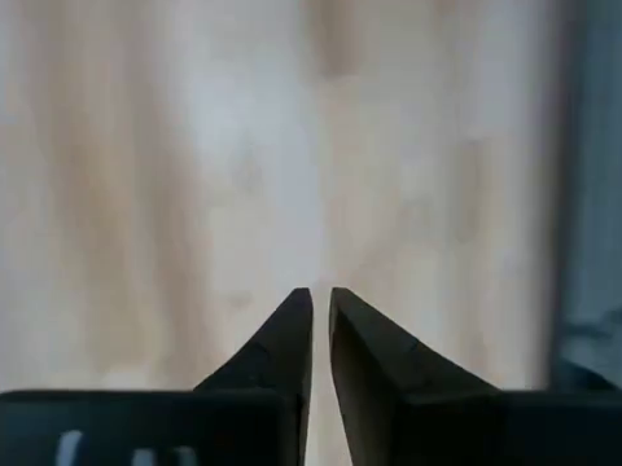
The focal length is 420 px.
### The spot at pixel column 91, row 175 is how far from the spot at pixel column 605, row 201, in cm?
43.5

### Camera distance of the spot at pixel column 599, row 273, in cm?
42.3

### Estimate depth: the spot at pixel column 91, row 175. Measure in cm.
24.9

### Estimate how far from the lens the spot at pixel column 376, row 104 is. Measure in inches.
12.4

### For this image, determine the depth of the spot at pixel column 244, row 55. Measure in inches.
10.7

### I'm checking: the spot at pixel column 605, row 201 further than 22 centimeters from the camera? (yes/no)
yes

